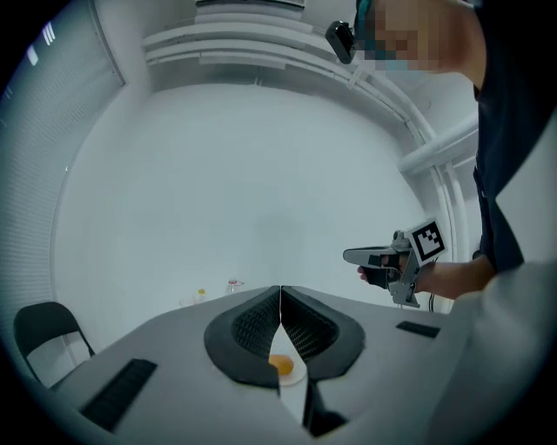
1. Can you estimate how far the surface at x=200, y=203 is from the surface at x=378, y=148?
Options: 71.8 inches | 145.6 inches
71.8 inches
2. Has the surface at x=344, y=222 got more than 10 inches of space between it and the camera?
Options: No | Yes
Yes
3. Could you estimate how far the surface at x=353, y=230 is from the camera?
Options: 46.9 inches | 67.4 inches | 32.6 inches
32.6 inches
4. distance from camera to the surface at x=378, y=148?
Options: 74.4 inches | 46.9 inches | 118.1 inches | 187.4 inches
46.9 inches
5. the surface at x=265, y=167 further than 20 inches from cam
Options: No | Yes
Yes
